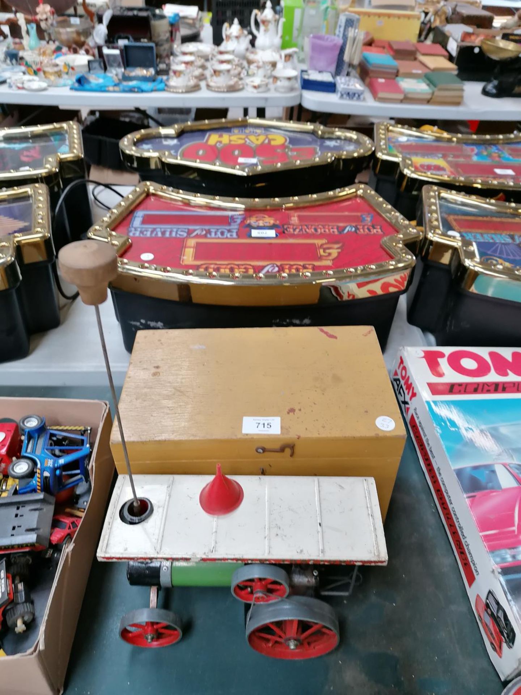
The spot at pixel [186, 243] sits 723 millimeters from the camera.
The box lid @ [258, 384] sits 587 millimeters from the camera.
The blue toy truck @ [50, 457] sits 634 millimeters from the camera.
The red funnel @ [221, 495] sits 524 millimeters from the camera.
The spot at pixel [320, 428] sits 550 millimeters from the camera.
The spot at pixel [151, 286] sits 673 millimeters from the camera.
